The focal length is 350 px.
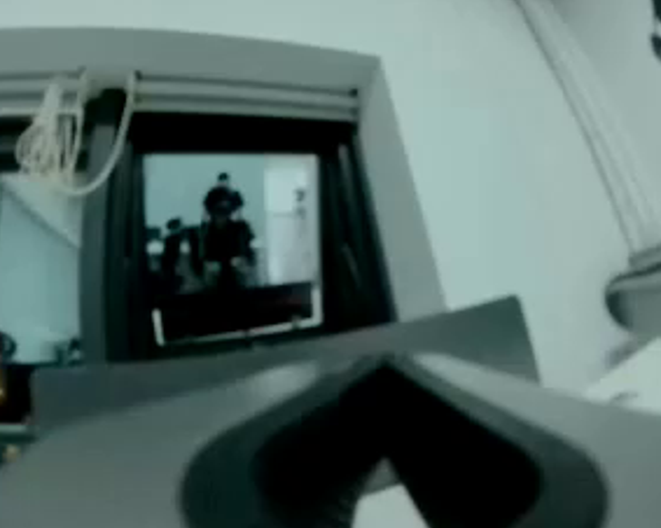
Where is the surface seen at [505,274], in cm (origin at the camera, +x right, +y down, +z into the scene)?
(46.6, 4.2, 88.3)

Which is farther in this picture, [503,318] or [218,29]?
[218,29]

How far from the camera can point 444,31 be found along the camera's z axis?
1.05m

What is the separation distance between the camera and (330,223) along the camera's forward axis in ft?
4.14

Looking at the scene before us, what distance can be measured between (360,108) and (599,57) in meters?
1.36

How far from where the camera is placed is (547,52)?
1.29 metres

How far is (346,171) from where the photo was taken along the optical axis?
1.11 m

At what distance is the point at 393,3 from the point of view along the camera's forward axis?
39.33 inches

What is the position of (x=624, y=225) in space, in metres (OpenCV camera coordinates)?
(1.207, -0.105, 1.159)

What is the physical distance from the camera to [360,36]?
90.8 cm

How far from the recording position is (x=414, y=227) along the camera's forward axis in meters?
0.88

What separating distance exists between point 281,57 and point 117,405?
89.8 centimetres

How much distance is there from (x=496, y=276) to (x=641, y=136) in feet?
3.99

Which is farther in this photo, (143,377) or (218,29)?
(218,29)

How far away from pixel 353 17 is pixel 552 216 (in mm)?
922

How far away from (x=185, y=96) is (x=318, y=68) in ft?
1.32

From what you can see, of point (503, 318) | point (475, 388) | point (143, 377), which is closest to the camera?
point (475, 388)

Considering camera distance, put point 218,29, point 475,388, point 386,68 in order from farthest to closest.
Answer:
point 386,68 → point 218,29 → point 475,388

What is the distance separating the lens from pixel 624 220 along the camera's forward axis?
116.1cm

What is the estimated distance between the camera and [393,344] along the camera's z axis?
554mm

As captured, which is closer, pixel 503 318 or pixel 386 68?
pixel 503 318

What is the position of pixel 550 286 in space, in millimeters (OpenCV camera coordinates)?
(642, 89, 936)

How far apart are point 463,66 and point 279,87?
0.65m
